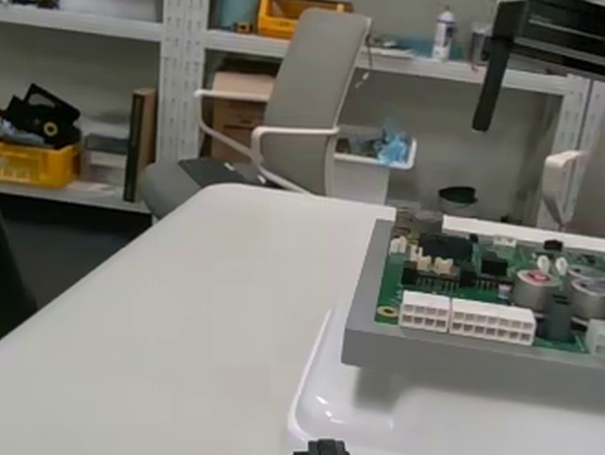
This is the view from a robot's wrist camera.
- If the white connector at pixel [415, 310] were shoved to the right across the picture, would it head toward the middle or the edge? Format: JSON
- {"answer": "the edge"}
- If a hook dragged the white connector at pixel [415, 310] horizontally until it reached the nearer side edge of the picture, would it move left or right? Format: JSON
- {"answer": "right"}
